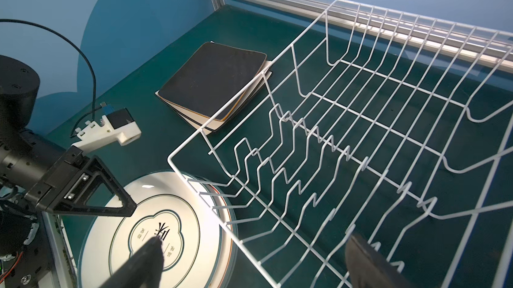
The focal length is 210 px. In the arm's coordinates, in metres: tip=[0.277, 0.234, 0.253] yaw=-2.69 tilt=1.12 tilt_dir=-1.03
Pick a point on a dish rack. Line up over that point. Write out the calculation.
Dish rack: at (386, 142)
Spot straight below the gripper: (278, 276)
Offset right in the image ~ 0.193 m
Offset up in the image ~ 0.166 m
Image right, in the arm's axes = (cos(yaw), sin(yaw)) = (cos(-2.69), sin(-2.69)) = (-0.900, -0.436)
Image up, in the arm's axes = (-sin(yaw), cos(yaw)) = (0.436, -0.900)
Move = offset right * image right + offset up * image up = 0.193 * (-0.900, -0.436) + 0.166 * (0.436, -0.900) = (-0.101, -0.234) m
Target = tip + move = (0.277, 0.234) + (-0.101, -0.234) = (0.176, 0.000) m
Distance to move = sqrt((-0.101)**2 + (-0.234)**2) = 0.255 m
Lined up before the move (within 0.02 m)? 0.255 >= 0.02, so no
